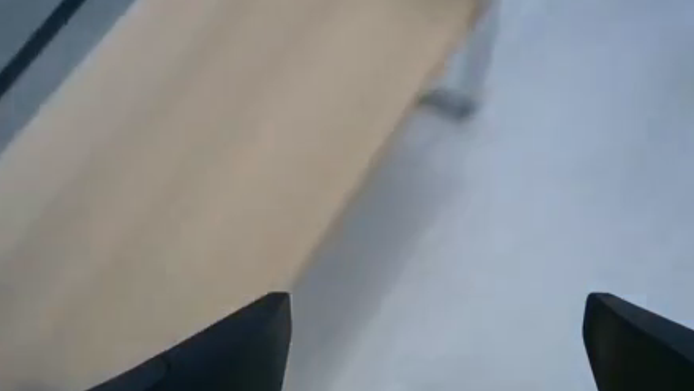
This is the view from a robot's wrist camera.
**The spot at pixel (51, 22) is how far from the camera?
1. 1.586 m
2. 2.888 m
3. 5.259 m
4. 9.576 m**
1.

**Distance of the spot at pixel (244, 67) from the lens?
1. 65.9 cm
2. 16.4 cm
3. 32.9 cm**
3.

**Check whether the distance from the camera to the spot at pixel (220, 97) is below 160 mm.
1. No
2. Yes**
1.

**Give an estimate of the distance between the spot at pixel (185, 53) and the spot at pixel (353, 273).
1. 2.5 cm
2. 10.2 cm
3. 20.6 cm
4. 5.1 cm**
3.

